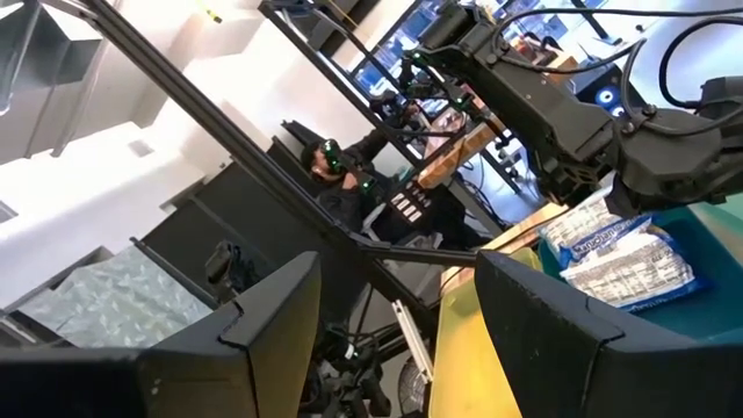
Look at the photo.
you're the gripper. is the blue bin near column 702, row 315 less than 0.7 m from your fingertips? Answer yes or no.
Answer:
yes
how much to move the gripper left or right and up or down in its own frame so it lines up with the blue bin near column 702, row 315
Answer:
right 0.337 m, then down 0.189 m
